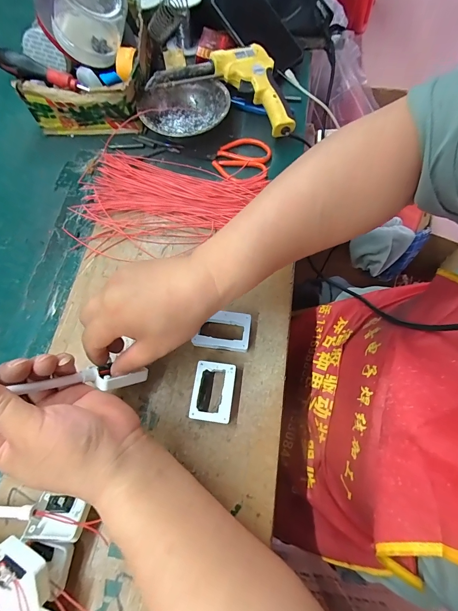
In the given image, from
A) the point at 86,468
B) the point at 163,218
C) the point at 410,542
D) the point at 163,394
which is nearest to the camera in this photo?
the point at 86,468

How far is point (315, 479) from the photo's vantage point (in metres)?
0.353

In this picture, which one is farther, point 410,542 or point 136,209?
point 136,209

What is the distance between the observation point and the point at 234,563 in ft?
0.679

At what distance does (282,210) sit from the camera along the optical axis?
9.43 inches

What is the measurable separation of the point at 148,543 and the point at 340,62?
2.307ft

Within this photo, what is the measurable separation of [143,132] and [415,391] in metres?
0.473

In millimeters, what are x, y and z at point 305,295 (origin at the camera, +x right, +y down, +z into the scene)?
(119, -15, 460)

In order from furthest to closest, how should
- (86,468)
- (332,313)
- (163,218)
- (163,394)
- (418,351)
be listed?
(332,313) → (163,218) → (163,394) → (418,351) → (86,468)

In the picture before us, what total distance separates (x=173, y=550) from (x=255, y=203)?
0.859ft

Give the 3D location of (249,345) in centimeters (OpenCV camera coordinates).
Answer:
(2.2, 4.4, 32.4)

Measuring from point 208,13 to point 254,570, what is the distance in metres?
0.705

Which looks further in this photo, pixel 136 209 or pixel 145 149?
pixel 145 149

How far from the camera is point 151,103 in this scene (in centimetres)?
43.5

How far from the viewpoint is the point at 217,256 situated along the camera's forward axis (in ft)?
0.793

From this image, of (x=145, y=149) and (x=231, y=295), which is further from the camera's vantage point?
(x=145, y=149)

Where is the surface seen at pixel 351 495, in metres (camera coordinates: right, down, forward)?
(0.136, 0.211, 0.329)

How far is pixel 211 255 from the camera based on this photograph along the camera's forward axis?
0.245m

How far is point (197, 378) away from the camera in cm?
29.9

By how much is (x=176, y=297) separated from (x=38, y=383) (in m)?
0.131

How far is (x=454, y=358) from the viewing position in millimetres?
255

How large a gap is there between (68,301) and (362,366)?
13.70 inches

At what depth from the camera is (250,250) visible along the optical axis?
23.9cm
